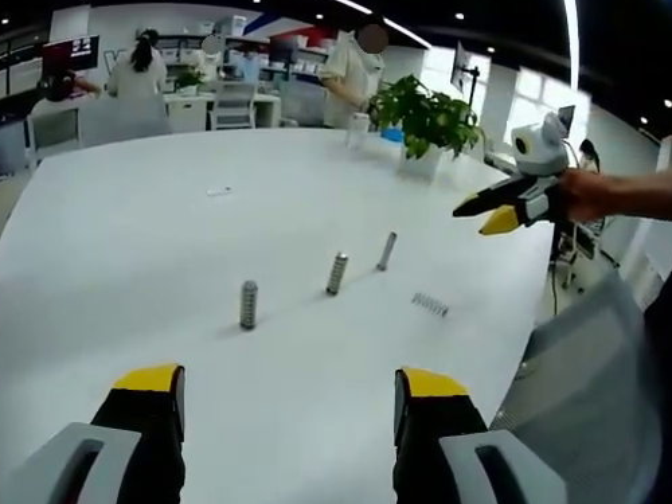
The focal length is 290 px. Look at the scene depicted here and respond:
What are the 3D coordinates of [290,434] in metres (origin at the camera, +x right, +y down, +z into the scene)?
(-0.031, 0.149, 0.194)

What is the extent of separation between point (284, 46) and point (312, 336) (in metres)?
4.30

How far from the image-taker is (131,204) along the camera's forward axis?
42.0 centimetres

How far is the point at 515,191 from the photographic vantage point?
0.33m

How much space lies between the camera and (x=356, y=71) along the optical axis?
57.35 inches

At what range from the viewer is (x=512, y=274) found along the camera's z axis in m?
0.50

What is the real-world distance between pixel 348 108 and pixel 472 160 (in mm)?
923

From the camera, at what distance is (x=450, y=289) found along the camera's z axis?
0.41m

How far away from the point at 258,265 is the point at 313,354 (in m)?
0.15

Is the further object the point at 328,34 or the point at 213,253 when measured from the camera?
the point at 328,34

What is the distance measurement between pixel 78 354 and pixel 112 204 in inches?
13.51

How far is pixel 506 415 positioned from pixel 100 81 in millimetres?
5984

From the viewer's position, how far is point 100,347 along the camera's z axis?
7.70 inches

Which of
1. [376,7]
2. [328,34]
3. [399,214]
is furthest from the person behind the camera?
[328,34]

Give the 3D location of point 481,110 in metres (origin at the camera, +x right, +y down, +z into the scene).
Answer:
(3.045, -2.751, 4.678)

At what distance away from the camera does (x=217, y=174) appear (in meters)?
0.61

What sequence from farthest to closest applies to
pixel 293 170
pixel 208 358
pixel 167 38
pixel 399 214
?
pixel 167 38 → pixel 293 170 → pixel 399 214 → pixel 208 358

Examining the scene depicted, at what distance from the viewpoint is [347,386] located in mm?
246

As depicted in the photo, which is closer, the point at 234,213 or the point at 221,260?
the point at 221,260

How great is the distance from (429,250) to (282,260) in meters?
0.27

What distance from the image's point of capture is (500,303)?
16.20 inches

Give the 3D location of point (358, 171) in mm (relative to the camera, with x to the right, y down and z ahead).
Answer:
(70, -242, 833)

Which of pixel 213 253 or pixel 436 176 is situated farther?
pixel 436 176
